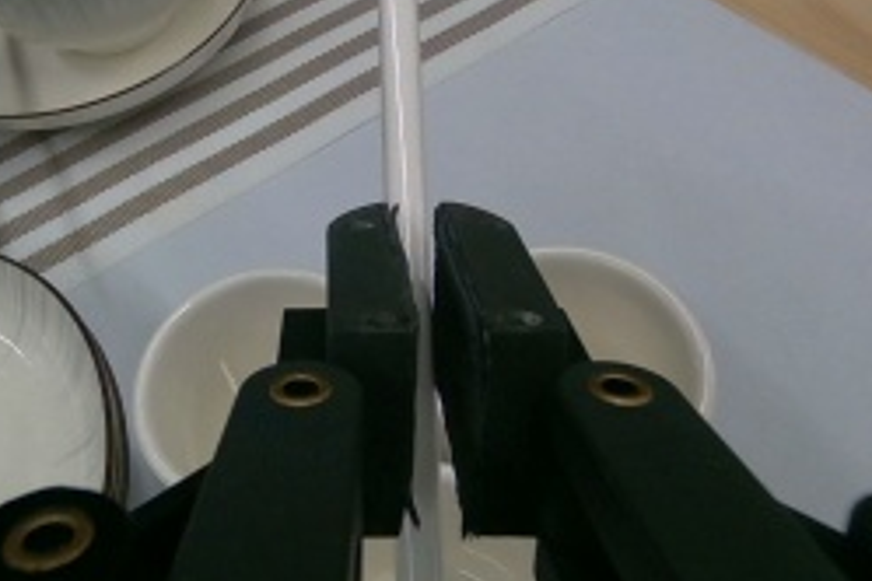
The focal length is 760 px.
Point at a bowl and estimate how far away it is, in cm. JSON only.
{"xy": [211, 344], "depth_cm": 20.2}
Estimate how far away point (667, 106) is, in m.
0.305
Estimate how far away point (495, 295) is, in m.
0.080
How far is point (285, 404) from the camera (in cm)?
6.9
